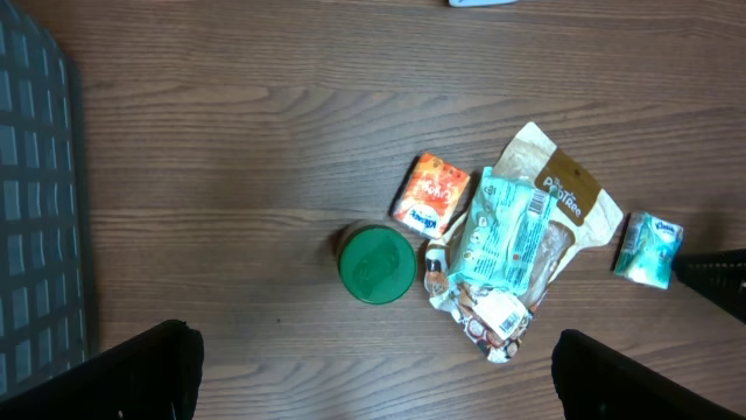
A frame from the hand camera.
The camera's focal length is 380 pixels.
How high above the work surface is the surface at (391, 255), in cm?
8.5

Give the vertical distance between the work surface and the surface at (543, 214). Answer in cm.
5.0

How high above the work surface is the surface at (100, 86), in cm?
0.0

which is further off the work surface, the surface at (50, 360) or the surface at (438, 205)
surface at (50, 360)

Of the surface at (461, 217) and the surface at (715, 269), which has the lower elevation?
surface at (461, 217)

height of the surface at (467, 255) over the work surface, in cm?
4.2

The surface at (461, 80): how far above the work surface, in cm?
0.0

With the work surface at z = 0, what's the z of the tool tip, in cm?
30.4

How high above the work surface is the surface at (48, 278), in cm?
9.0

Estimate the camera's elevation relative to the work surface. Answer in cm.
39.7

